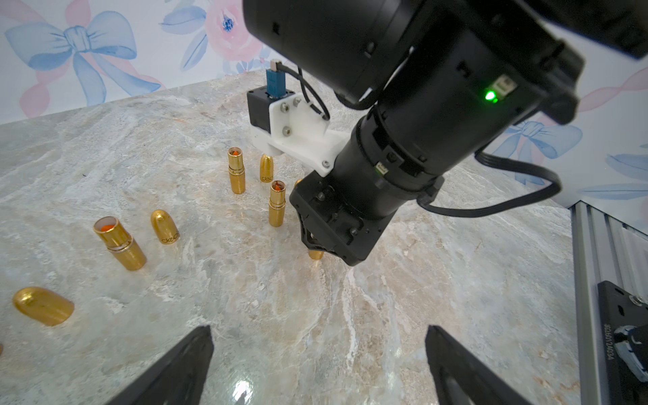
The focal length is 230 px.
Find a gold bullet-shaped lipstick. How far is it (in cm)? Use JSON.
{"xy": [235, 155], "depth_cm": 26.7}
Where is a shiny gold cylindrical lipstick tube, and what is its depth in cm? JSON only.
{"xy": [118, 239], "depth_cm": 19.2}
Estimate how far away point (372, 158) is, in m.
0.13
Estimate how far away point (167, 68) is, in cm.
43.5
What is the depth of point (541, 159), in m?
0.46
